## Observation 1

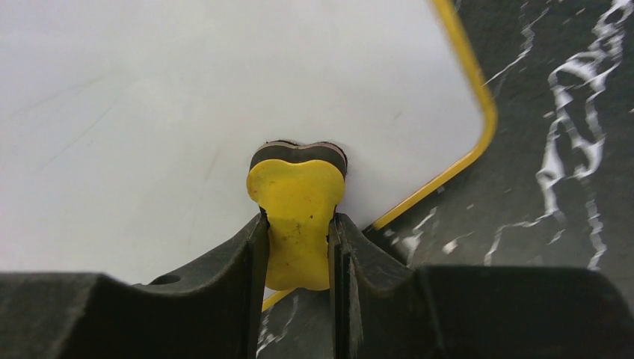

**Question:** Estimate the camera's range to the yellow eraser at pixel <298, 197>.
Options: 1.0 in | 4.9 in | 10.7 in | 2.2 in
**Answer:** 4.9 in

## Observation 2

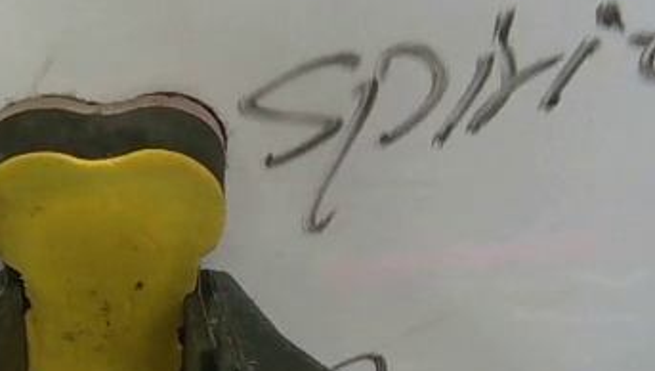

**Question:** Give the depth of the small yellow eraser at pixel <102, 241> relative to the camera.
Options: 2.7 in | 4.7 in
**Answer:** 4.7 in

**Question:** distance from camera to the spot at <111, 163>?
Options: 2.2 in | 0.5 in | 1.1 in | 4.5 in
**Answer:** 4.5 in

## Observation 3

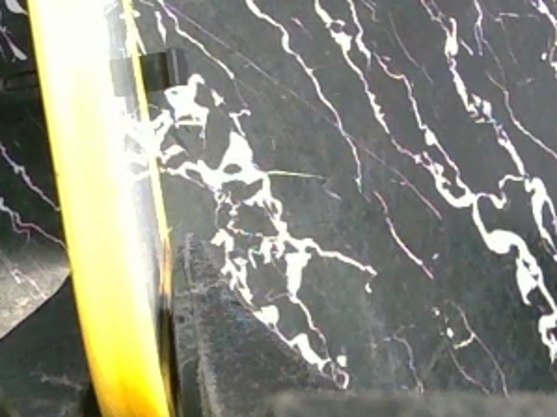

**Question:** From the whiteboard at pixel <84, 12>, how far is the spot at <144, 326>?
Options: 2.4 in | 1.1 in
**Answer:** 1.1 in

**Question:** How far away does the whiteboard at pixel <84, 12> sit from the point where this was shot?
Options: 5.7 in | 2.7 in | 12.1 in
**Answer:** 2.7 in

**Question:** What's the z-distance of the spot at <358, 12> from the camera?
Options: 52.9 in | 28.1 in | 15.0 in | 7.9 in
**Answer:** 15.0 in

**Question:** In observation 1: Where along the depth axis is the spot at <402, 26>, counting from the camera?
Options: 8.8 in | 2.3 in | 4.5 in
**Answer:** 4.5 in

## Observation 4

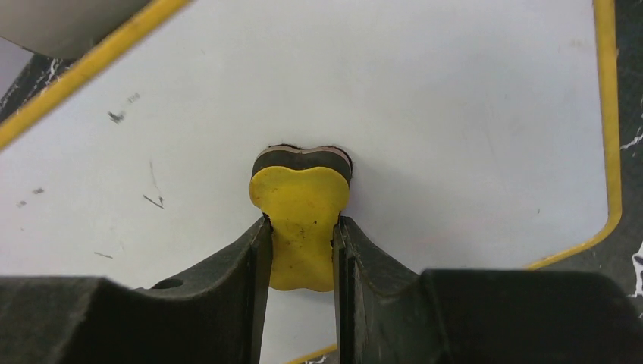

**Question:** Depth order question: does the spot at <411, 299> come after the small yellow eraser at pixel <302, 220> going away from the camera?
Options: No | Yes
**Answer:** No

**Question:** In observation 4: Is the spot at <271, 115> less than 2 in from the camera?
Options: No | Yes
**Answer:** No

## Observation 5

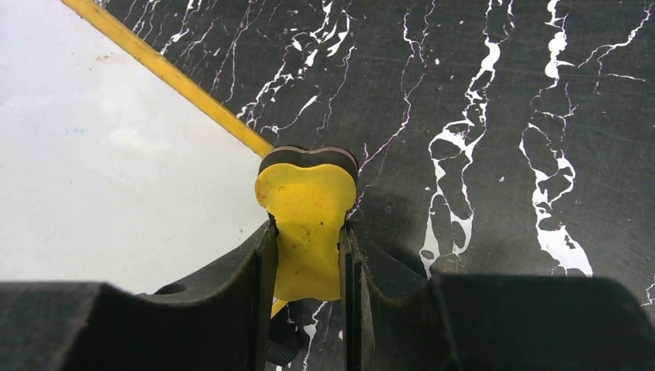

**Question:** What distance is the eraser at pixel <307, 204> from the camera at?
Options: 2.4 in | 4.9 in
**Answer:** 4.9 in

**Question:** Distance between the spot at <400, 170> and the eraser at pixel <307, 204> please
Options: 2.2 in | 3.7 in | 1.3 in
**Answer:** 3.7 in

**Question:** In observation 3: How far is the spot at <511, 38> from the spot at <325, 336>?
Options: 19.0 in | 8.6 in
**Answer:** 8.6 in

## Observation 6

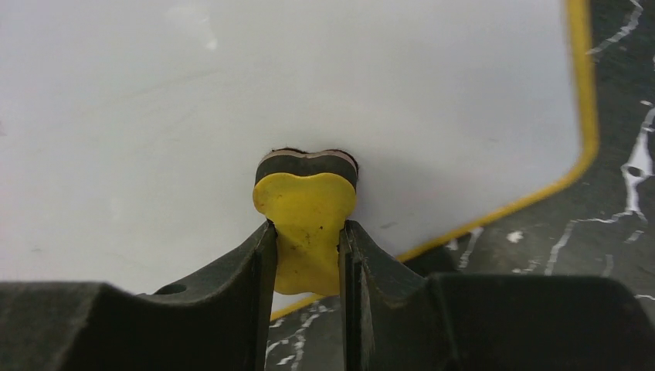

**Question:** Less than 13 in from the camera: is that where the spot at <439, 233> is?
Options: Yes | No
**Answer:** Yes

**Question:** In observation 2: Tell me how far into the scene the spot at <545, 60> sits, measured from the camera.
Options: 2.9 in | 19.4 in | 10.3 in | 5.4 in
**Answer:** 5.4 in

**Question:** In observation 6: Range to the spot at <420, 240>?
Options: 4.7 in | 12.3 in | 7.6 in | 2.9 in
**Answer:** 7.6 in

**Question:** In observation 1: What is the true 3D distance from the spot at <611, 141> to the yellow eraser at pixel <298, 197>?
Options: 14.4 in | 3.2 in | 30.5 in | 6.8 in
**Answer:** 6.8 in

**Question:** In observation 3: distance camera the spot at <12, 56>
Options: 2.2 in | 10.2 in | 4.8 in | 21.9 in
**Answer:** 10.2 in

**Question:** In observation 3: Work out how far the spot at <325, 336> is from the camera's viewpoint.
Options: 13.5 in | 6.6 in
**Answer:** 13.5 in

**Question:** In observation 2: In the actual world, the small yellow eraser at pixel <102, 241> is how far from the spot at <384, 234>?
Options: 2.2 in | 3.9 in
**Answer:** 2.2 in

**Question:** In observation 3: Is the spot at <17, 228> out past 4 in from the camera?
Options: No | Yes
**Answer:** Yes

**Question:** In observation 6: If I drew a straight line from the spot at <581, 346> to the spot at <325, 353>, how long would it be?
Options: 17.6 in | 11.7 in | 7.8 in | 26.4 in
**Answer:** 7.8 in

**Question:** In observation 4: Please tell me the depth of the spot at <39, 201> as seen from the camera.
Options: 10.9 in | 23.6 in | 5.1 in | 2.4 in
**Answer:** 5.1 in

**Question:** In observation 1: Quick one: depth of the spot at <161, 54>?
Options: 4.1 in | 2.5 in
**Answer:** 4.1 in

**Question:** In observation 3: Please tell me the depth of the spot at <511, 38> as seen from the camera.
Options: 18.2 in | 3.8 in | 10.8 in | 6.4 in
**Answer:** 18.2 in

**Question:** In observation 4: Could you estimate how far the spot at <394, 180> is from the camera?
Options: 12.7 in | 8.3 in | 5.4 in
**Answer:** 5.4 in

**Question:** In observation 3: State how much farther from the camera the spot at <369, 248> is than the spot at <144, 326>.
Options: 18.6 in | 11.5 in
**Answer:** 11.5 in

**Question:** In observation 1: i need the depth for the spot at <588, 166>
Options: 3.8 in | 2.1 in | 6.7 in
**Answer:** 6.7 in

